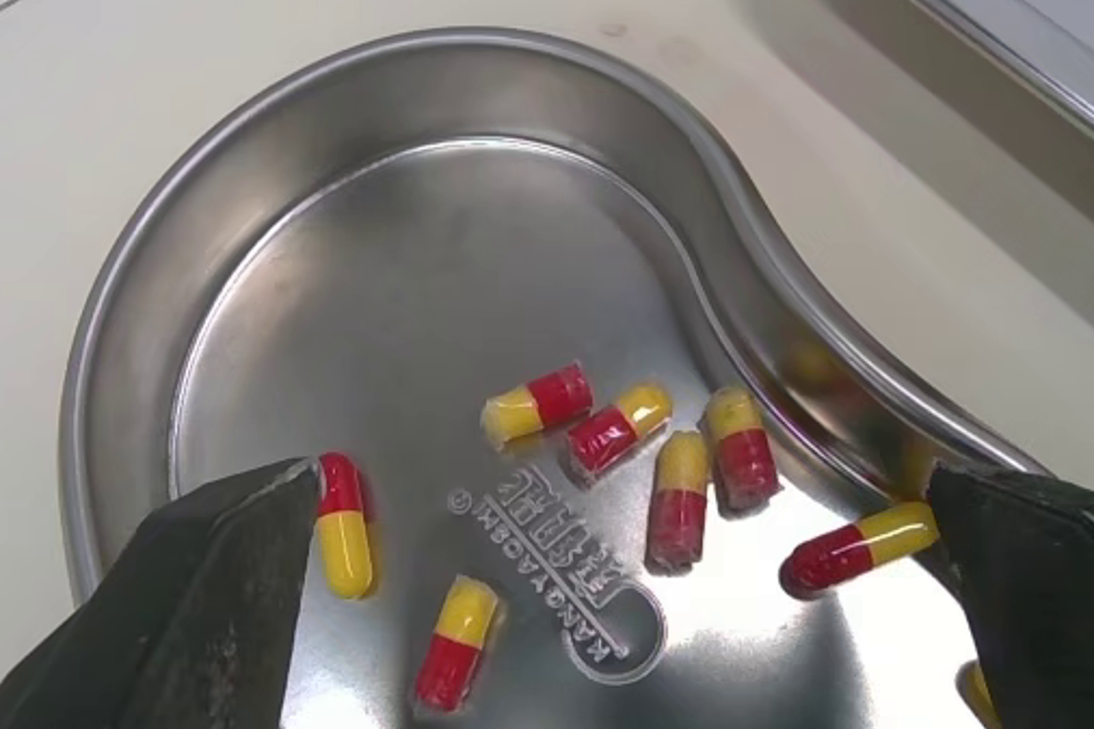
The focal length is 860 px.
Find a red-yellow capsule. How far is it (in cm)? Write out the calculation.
Position in the image: (472, 604)
Opposite edges: (434, 708), (479, 582)
Span in pixels = √((479 - 434)² + (708 - 582)²) = 134 px
Actual span ≈ 1.9 cm
Depth = focal length · actual span / span in pixels = 860 · 1.9 / 134 = 12.2 cm
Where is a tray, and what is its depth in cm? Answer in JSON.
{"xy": [448, 215], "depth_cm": 15.8}
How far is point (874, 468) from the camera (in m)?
0.13
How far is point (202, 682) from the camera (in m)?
0.07
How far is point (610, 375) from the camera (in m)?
0.14
